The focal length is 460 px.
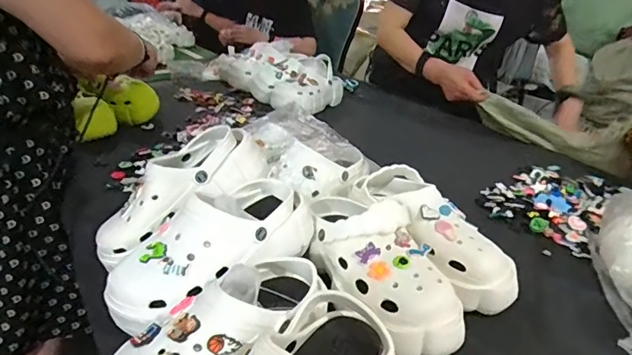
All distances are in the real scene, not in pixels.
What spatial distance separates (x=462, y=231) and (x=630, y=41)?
7.578ft

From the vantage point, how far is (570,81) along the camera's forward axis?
1.285m

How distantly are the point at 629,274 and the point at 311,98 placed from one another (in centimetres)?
83.5

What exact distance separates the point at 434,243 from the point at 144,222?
35.4cm

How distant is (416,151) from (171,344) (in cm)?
85.3

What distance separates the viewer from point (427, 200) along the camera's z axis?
605 mm

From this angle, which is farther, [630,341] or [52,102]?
[52,102]

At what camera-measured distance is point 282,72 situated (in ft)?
4.108

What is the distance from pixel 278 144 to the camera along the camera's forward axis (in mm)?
759

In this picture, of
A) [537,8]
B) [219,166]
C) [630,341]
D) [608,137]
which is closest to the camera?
[630,341]

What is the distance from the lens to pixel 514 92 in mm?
2648

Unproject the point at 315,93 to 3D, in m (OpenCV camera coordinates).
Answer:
(-0.001, -0.220, 1.201)

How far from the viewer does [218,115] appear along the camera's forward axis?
3.753 feet

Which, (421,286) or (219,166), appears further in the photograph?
(219,166)

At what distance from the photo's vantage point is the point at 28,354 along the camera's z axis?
2.706ft

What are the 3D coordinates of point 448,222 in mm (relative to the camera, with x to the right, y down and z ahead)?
(171, 58, 589)

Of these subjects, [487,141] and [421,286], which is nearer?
[421,286]

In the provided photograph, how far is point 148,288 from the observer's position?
1.560ft

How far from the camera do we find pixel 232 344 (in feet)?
1.276

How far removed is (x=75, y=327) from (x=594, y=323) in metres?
0.850

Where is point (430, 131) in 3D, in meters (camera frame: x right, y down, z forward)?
(0.310, -0.125, 1.236)

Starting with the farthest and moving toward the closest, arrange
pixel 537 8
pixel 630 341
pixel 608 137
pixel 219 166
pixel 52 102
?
pixel 537 8 → pixel 608 137 → pixel 52 102 → pixel 219 166 → pixel 630 341

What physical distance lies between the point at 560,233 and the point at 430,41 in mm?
686
